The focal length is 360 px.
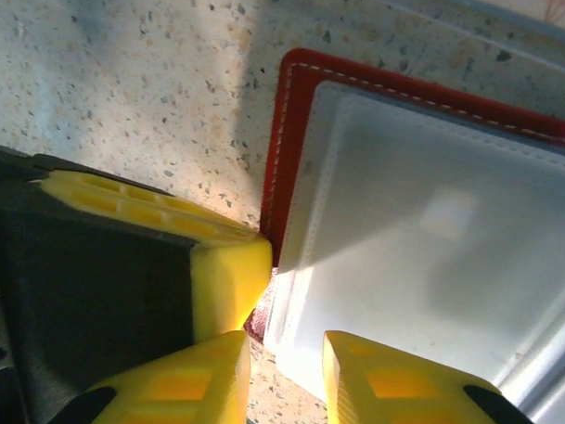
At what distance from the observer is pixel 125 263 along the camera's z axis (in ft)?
0.231

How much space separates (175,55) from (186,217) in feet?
0.173

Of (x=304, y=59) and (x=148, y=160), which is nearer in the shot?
(x=304, y=59)

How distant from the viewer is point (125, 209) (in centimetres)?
8.3

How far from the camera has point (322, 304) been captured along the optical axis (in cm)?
10.4

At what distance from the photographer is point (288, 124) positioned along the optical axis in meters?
0.092

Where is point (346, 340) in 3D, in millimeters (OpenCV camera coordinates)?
(14, 29, 82)

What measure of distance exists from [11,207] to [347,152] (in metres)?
0.066

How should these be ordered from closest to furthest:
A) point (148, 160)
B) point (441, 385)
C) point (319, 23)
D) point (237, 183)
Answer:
point (441, 385)
point (319, 23)
point (237, 183)
point (148, 160)

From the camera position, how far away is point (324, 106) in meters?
0.082

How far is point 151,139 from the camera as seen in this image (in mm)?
133

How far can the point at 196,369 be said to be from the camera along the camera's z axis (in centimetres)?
7.0

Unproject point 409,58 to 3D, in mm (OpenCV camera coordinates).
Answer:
(27, -32, 76)

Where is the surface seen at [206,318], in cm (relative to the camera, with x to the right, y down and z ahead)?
(-1.7, 2.4, 8.1)

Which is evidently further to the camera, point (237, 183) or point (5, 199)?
point (237, 183)

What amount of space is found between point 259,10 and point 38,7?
0.351 ft

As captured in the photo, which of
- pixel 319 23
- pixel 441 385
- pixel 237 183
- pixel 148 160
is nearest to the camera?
pixel 441 385

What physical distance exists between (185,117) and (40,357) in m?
0.079

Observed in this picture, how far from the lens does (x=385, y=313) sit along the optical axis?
0.304 ft

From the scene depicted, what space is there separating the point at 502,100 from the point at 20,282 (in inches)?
3.79

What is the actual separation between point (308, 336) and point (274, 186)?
48 mm

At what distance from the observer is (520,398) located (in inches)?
3.18

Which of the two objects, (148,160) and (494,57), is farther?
(148,160)
